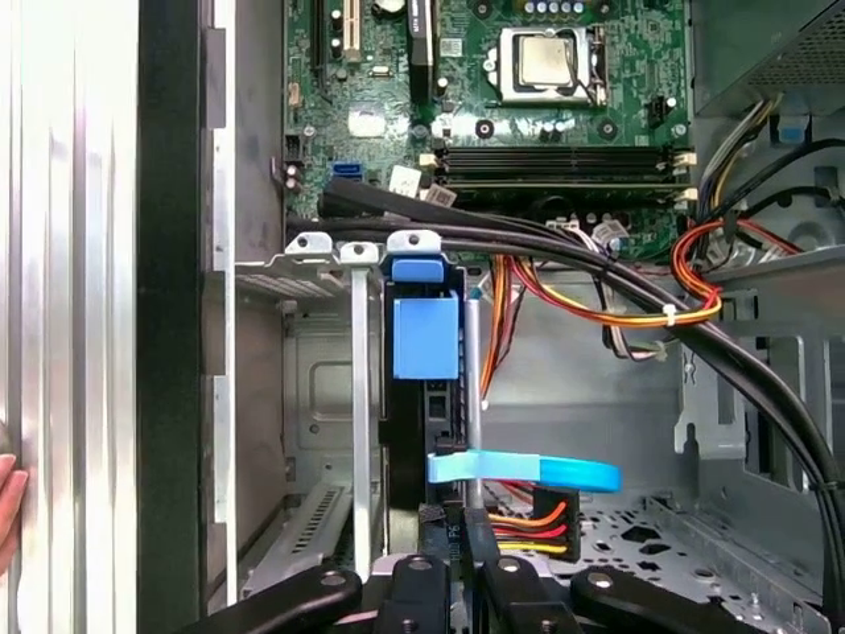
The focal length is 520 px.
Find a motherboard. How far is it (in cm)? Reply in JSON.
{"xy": [544, 108], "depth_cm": 31.3}
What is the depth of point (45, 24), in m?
0.331
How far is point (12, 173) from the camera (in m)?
0.328
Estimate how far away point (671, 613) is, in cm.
9.2
